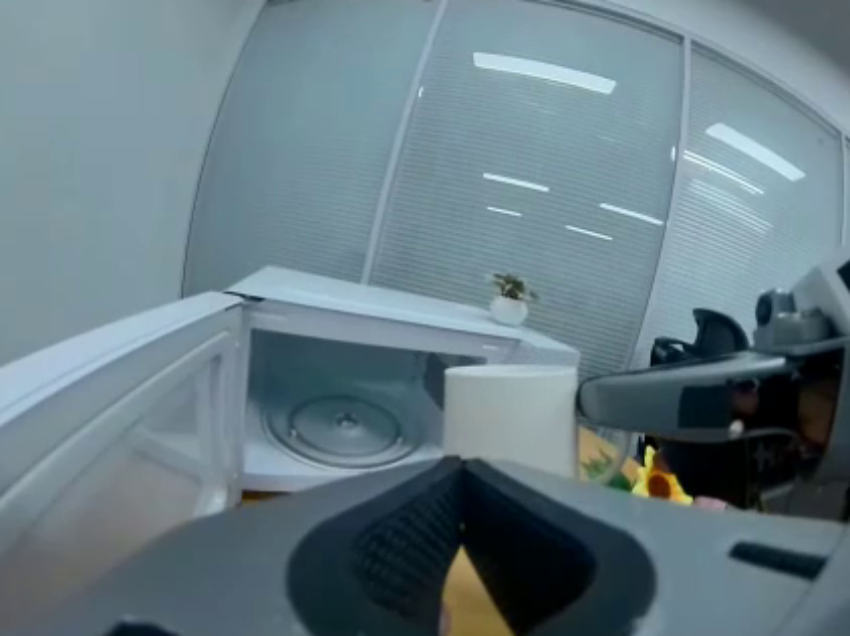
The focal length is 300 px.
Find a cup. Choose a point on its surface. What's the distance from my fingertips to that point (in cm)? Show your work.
Where the fingertips would meet: at (485, 446), depth ~ 11.0 cm
Cup: at (508, 413), depth ~ 14.7 cm
Ahead = object depth - fingertip depth = 14.7 - 11.0 = 3.7 cm
Right of the fingertips ~ 1.4 cm
Down from the fingertips ~ 0.1 cm
Distance = sqrt(ahead**2 + right**2 + down**2) = sqrt(3.7**2 + 1.4**2 + 0.1**2) = 4.0 cm
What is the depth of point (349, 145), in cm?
112.4
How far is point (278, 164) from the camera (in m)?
1.157
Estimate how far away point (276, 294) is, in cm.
28.5
